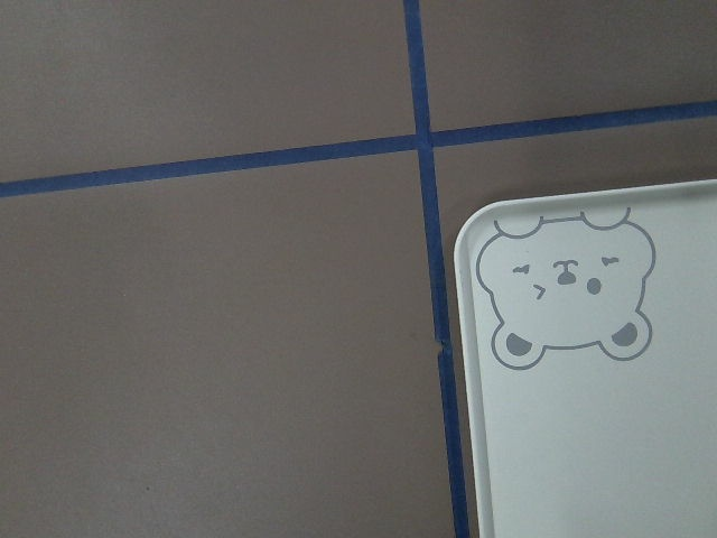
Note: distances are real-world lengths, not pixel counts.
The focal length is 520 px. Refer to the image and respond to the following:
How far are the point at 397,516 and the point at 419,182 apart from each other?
0.227 metres

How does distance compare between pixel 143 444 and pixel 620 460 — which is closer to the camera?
pixel 620 460

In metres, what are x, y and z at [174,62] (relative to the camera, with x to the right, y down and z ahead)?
(-0.123, -0.140, 0.348)

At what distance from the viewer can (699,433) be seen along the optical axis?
338mm

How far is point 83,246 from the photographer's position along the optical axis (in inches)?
14.17

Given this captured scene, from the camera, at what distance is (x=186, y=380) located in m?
0.361

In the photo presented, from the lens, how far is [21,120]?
0.357 meters

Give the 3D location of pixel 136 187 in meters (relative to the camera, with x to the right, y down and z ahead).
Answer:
(-0.152, -0.057, 0.355)

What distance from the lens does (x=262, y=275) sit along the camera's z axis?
35.3 centimetres

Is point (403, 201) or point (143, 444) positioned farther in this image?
point (143, 444)

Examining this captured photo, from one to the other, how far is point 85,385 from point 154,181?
151mm

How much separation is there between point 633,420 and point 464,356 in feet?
0.390

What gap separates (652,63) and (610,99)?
3.4 centimetres

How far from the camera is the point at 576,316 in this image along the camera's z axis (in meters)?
0.339

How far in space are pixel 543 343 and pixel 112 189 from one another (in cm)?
30.8

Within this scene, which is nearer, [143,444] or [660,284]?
[660,284]

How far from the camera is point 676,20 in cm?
32.5

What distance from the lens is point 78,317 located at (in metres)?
0.363

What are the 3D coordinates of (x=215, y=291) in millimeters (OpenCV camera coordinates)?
(-98, 14, 356)

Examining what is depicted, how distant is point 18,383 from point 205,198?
0.190 metres

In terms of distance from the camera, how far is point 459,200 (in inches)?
13.43
